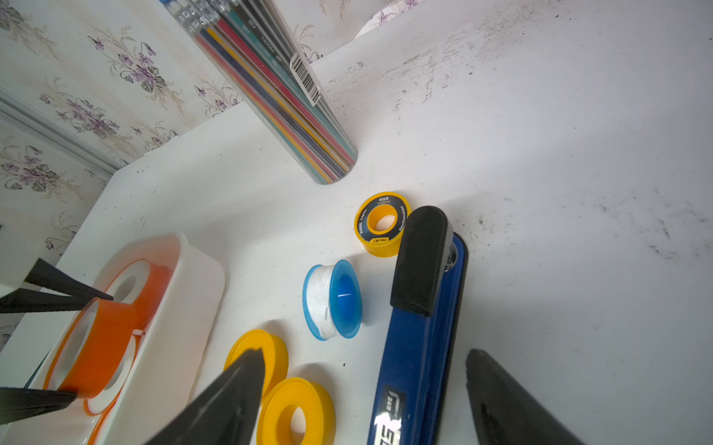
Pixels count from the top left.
Looking through the camera, which side of the blue-white roll seen at (330, 289) does the orange-rimmed tape roll seen at (93, 346) not sit on, left or right?
right
Scanning the photo bottom row first and moving up, which gets encountered later, the orange-rimmed tape roll seen at (93, 346) or the yellow roll seen at (380, 240)?
the yellow roll
Rotating the picture 90 degrees counterclockwise, which would sit farther right, the yellow roll seen at (380, 240) or the orange-rimmed tape roll seen at (93, 346)?
the orange-rimmed tape roll
Which word wrongly describes where the orange-rimmed tape roll seen at (93, 346) is relative to the blue-white roll seen at (330, 289), left or right?
right
